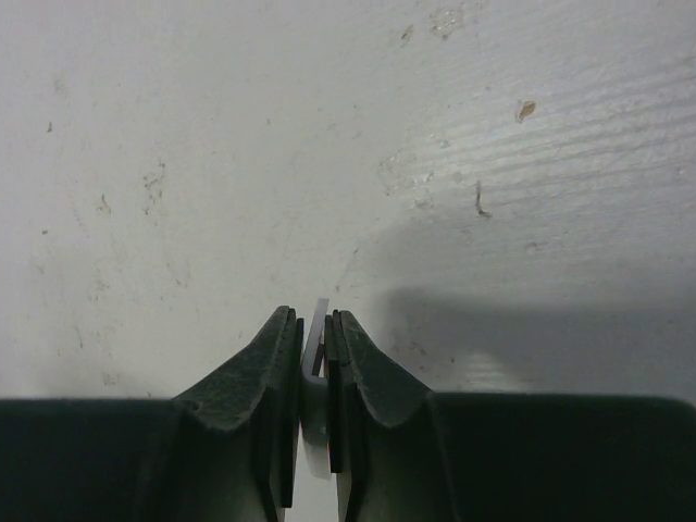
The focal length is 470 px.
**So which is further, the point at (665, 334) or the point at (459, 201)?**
point at (459, 201)

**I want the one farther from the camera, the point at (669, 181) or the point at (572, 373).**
point at (572, 373)

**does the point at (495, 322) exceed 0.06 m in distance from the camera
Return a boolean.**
true

